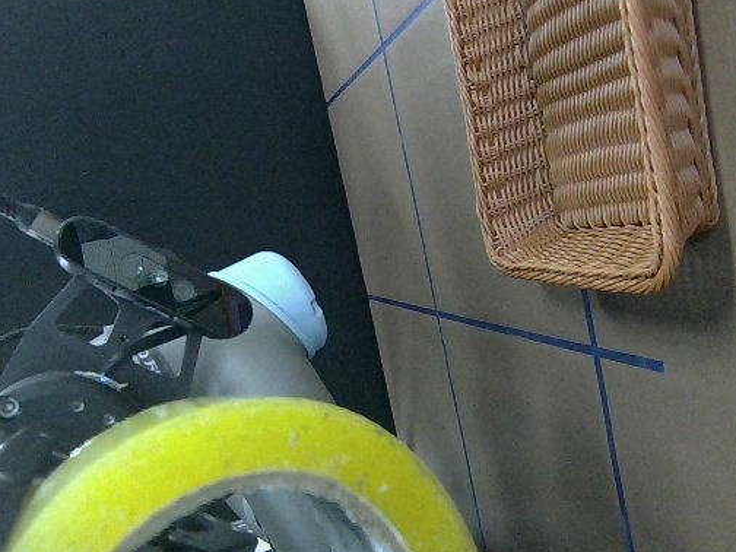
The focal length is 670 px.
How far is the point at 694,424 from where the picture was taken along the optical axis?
523 mm

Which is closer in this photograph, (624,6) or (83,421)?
(83,421)

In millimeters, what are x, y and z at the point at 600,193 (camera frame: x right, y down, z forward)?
(186, -66, 545)

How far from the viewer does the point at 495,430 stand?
905 mm

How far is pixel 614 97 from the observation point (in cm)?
50.7

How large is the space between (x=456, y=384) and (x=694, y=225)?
61.7cm

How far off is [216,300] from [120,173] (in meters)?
1.049

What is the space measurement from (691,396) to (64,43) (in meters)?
1.232

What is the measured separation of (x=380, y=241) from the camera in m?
1.229

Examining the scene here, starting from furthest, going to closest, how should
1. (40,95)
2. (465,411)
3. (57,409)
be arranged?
(40,95), (465,411), (57,409)

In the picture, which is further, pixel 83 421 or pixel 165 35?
pixel 165 35

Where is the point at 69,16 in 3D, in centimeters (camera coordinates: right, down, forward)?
(-56.7, -49.2, 126.5)

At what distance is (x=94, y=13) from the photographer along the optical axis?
1.275 m

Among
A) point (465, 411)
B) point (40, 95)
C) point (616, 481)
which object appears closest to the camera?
point (616, 481)

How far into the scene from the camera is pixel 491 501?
0.985 m

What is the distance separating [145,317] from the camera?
1.124 ft

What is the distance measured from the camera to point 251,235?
1368 millimetres

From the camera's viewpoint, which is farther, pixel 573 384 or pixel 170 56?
pixel 170 56

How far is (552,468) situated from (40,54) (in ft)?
3.775

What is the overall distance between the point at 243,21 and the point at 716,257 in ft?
3.672

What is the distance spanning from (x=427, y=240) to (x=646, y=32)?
0.606 metres

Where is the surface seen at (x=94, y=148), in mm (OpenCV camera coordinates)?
(-529, -247, 1291)

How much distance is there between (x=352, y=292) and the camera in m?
1.418
